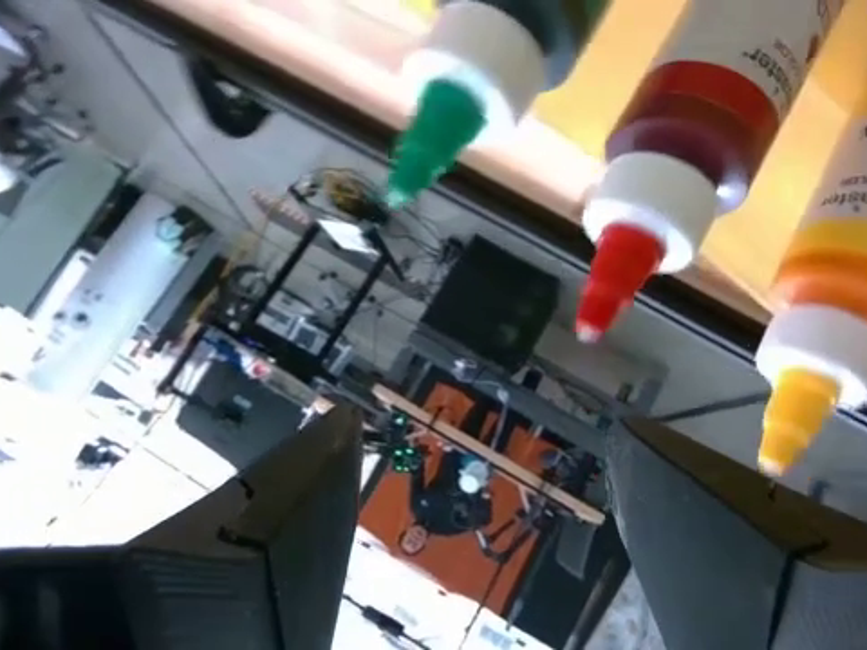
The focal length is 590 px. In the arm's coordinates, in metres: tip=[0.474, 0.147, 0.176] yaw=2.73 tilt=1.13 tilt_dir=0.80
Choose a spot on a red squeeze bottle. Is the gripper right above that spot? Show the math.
Red squeeze bottle: at (687, 147)
Going straight down, the gripper lands at: (707, 135)
Offset right in the picture ≈ -0.002 m
Offset up in the picture ≈ -0.004 m
Picture right, in the arm's axes = (cos(yaw), sin(yaw)) = (cos(2.73), sin(2.73)) = (-0.916, 0.400)
Picture up, in the arm's axes = (-sin(yaw), cos(yaw)) = (-0.400, -0.916)
Move = offset right × picture right + offset up × picture up = -0.002 × (-0.916, 0.400) + (-0.004) × (-0.400, -0.916) = (0.003, 0.003) m
Target = tip + move = (0.474, 0.147) + (0.003, 0.003) = (0.477, 0.150) m
Length of the move = √(0.003² + 0.003²) = 0.004 m
Lined up (within 0.02 m)? 0.004 < 0.02, so yes
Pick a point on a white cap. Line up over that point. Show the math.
White cap: at (654, 195)
Going straight down, the gripper lands at: (707, 135)
Offset right in the picture ≈ -0.001 m
Offset up in the picture ≈ -0.005 m
Picture right, in the arm's axes = (cos(yaw), sin(yaw)) = (cos(2.73), sin(2.73)) = (-0.916, 0.400)
Picture up, in the arm's axes = (-sin(yaw), cos(yaw)) = (-0.400, -0.916)
Move = offset right × picture right + offset up × picture up = -0.001 × (-0.916, 0.400) + (-0.005) × (-0.400, -0.916) = (0.003, 0.004) m
Target = tip + move = (0.474, 0.147) + (0.003, 0.004) = (0.477, 0.151) m
Length of the move = √(0.003² + 0.004²) = 0.005 m
Already lined up (within 0.02 m)? 0.005 < 0.02, so yes
